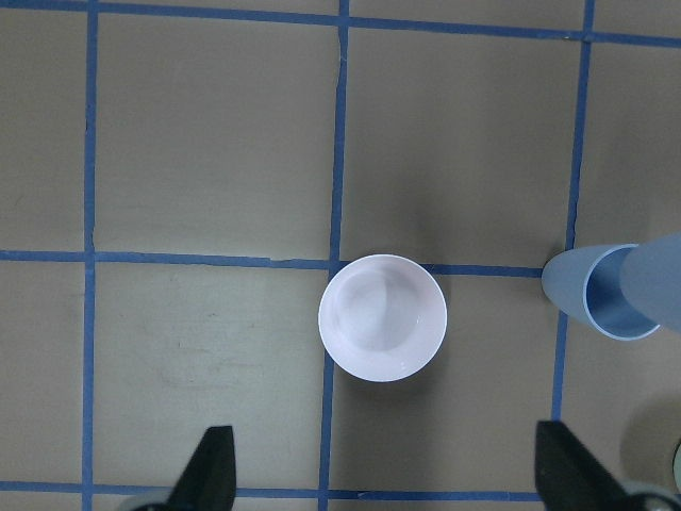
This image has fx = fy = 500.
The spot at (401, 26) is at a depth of 46.1 centimetres.
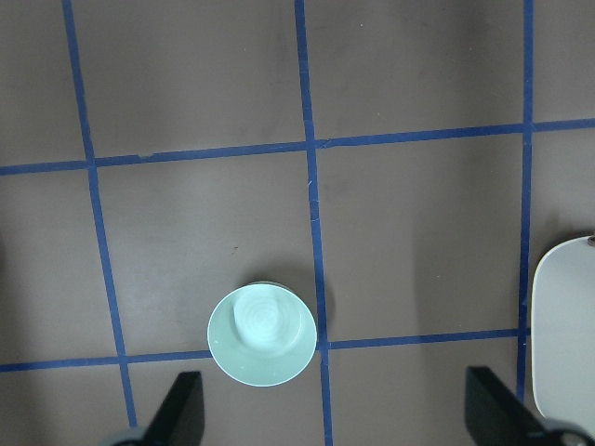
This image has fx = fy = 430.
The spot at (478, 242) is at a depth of 49.0 centimetres.
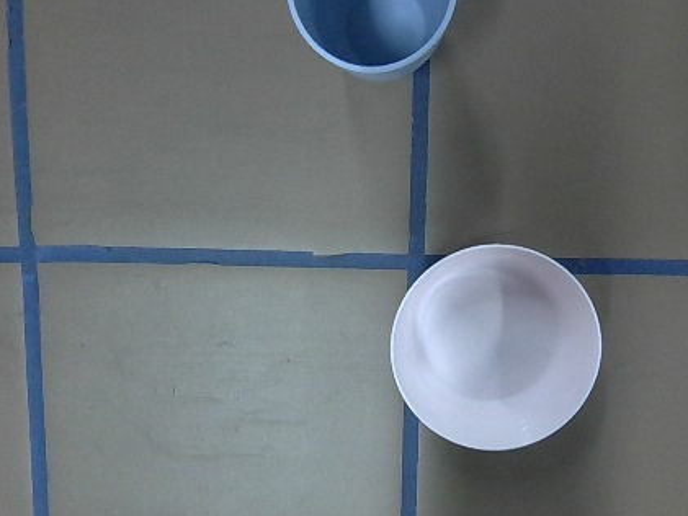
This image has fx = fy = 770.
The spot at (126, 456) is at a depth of 49.8 centimetres.
